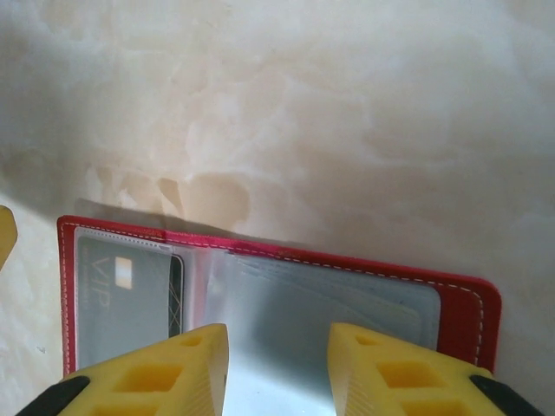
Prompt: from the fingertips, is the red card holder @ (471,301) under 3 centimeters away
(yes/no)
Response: No

